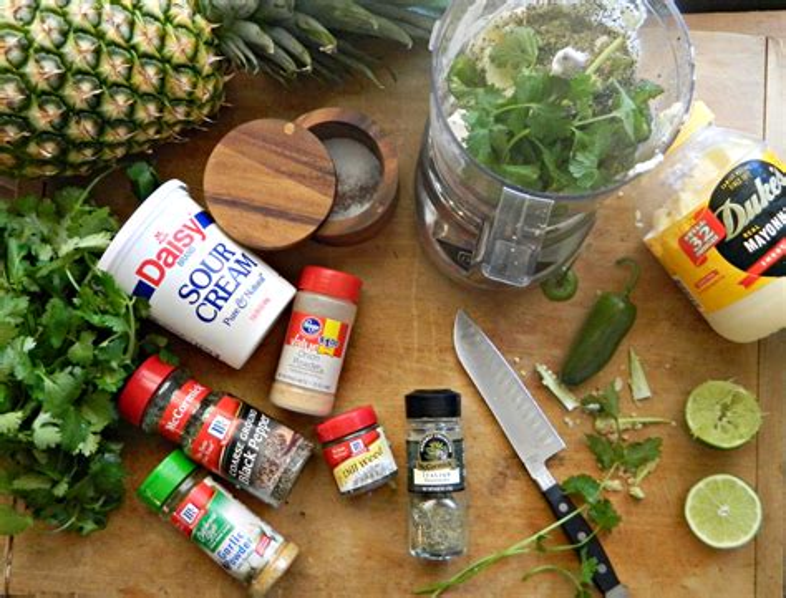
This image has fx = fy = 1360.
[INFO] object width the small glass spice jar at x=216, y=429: 0.048 metres
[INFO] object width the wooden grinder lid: 0.084 metres
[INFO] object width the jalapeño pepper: 0.027 metres
